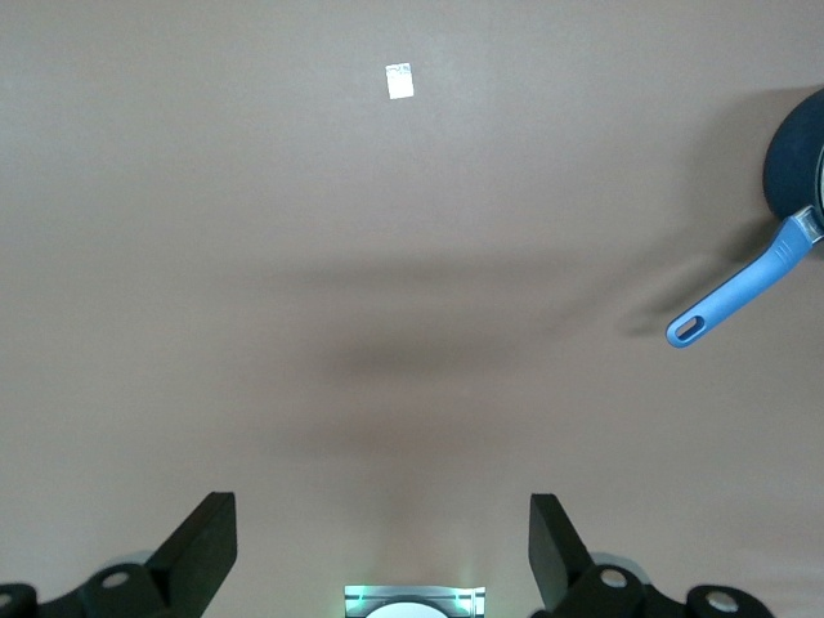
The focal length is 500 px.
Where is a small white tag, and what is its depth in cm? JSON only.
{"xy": [399, 74], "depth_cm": 49.2}
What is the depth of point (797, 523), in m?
0.643
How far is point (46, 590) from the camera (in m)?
0.706
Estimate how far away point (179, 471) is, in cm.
64.0
